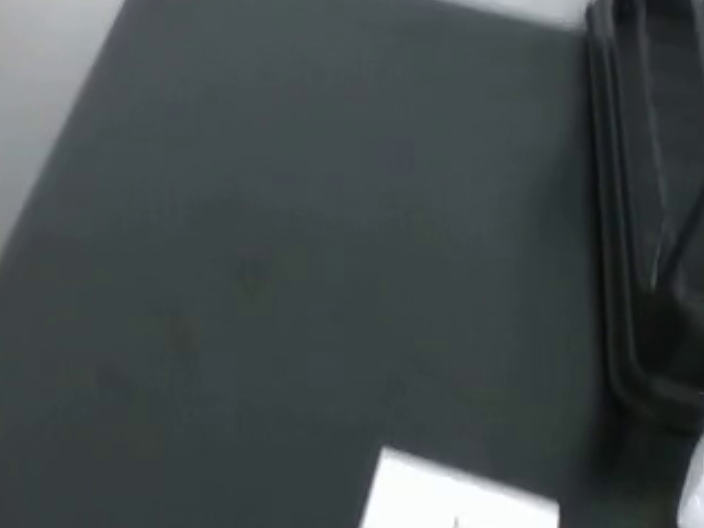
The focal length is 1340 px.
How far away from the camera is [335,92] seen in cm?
60.4

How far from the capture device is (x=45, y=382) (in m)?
0.419

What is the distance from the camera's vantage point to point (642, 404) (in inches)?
18.35

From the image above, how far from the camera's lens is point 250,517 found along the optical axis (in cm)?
39.2

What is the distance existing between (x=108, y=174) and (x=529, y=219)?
172 mm

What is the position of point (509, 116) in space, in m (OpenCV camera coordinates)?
(0.072, -0.068, 0.620)

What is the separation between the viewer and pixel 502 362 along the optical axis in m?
0.476

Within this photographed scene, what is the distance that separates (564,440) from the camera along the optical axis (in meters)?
0.450

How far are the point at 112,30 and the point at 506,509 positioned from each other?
1.081 feet

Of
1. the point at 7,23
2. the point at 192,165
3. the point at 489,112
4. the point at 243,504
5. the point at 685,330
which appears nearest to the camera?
the point at 243,504

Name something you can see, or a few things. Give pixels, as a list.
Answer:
- black wire rack [700,157]

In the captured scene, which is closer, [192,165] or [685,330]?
[685,330]

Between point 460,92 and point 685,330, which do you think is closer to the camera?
point 685,330

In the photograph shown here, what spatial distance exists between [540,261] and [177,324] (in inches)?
6.12

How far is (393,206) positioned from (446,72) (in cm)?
12.6

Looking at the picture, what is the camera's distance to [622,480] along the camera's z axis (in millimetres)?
440

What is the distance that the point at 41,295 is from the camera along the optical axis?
1.482 feet

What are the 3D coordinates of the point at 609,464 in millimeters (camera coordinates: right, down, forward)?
(85, 66, 445)
